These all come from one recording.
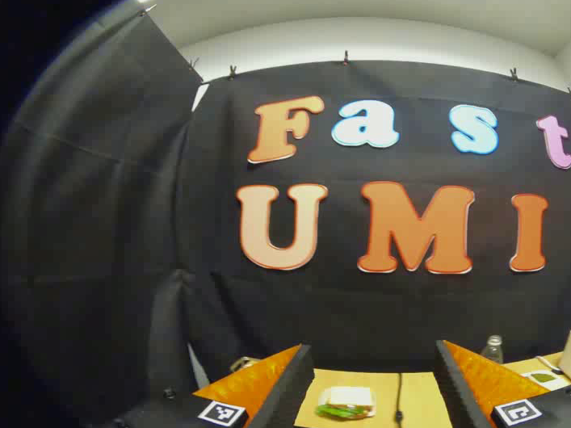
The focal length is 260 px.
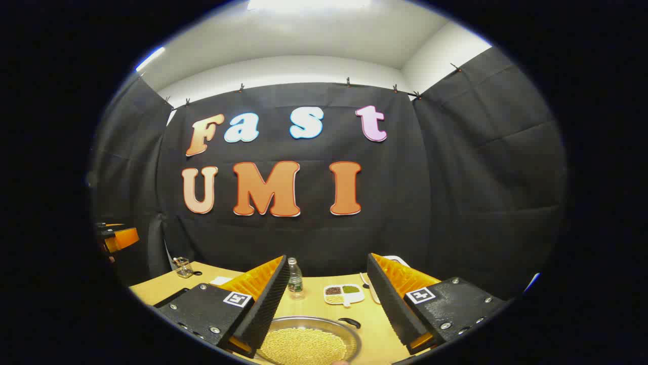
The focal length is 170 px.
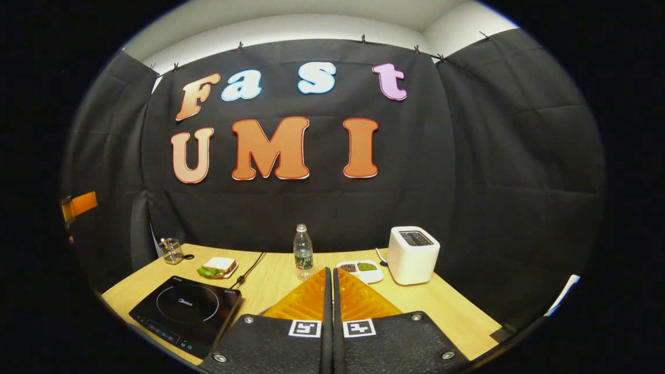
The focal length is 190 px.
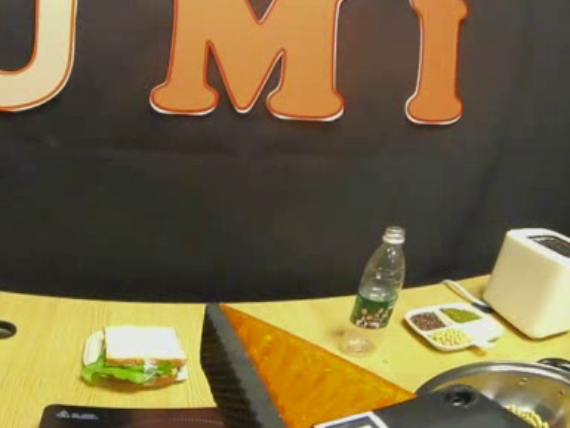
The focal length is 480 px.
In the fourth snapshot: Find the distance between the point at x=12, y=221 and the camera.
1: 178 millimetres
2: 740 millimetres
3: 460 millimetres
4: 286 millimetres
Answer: 2
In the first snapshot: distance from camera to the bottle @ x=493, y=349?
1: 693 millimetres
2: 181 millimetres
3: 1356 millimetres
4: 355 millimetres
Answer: 4
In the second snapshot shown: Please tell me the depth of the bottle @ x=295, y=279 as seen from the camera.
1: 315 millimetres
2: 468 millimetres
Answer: 2
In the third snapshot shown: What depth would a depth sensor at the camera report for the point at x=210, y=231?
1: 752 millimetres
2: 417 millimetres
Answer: 1
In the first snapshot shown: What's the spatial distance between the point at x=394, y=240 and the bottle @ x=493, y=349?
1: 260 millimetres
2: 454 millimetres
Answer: 2
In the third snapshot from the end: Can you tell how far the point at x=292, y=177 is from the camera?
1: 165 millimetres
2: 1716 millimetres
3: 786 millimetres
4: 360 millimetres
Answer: 3
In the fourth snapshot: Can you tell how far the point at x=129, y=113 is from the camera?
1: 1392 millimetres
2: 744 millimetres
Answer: 2
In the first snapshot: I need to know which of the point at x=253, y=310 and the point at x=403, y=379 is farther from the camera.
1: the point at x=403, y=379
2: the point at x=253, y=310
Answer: 2
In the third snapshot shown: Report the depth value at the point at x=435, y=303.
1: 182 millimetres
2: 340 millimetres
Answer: 2
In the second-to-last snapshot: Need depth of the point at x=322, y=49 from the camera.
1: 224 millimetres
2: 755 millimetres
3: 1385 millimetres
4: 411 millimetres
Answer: 2
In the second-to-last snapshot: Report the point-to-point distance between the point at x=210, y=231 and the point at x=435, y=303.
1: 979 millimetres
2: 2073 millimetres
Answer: 1
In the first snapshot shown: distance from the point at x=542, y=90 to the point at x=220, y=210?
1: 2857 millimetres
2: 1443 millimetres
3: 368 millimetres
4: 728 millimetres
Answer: 2
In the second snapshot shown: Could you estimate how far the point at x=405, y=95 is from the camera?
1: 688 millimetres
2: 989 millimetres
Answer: 2
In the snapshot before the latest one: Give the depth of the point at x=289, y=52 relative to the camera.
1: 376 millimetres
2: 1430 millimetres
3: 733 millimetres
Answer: 3
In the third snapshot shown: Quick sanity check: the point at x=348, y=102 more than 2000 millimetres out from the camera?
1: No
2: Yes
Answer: 1
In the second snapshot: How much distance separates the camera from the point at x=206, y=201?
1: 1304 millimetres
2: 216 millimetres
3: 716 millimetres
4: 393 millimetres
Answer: 3
